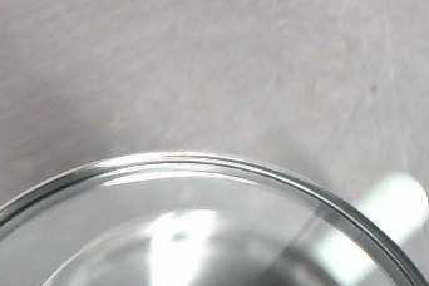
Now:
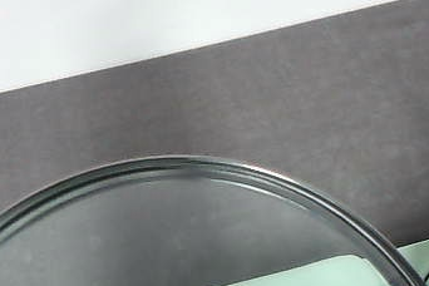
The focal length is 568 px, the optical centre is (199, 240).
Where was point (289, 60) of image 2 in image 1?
out of view
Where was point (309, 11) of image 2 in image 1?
out of view
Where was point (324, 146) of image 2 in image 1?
out of view
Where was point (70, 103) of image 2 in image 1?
out of view
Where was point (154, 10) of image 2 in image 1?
out of view
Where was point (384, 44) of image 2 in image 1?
out of view
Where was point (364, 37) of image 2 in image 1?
out of view
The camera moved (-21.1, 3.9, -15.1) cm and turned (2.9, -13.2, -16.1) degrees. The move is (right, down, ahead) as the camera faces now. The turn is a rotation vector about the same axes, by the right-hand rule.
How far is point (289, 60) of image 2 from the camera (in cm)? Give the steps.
Same point in image 1: out of view, so can't triangulate
Estimated depth ~ 64.3 cm
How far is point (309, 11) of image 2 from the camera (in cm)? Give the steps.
Same point in image 1: out of view, so can't triangulate
Estimated depth ~ 66.0 cm
